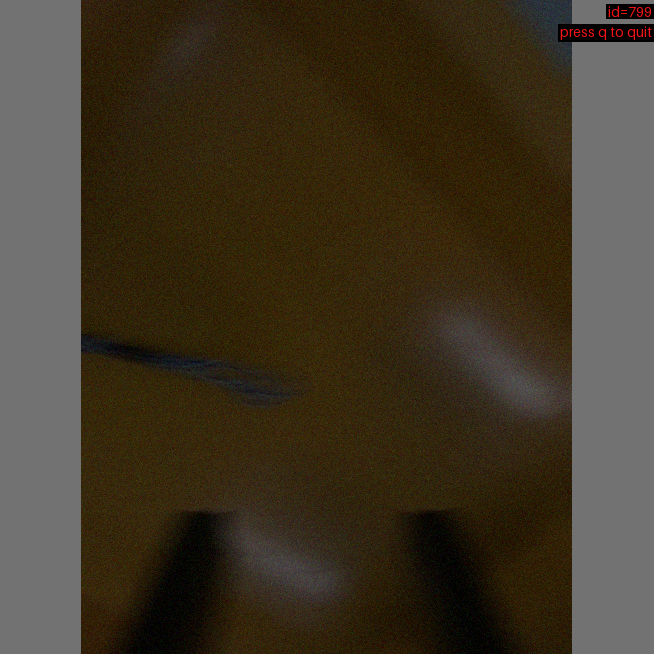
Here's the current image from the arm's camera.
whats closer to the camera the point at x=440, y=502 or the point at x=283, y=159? the point at x=283, y=159
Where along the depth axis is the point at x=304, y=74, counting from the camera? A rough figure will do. 15 cm
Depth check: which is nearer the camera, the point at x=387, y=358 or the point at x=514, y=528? the point at x=387, y=358
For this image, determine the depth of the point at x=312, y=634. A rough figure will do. 23 cm
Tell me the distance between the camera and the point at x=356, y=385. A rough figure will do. 19 cm
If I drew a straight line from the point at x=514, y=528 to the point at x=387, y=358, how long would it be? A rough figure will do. 13 cm
